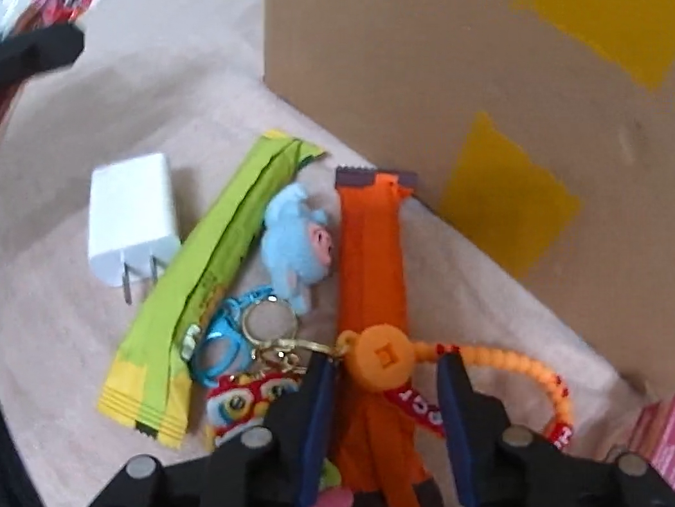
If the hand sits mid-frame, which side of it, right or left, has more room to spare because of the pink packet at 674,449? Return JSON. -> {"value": "left"}
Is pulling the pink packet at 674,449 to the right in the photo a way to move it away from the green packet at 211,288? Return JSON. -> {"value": "yes"}
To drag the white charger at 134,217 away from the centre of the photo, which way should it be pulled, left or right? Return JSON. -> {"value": "left"}
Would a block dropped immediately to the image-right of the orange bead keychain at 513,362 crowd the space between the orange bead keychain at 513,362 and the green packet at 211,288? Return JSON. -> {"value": "no"}
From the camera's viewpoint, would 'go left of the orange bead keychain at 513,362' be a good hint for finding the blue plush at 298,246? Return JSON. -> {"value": "yes"}
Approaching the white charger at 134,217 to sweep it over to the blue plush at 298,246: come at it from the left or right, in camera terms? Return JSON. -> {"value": "left"}
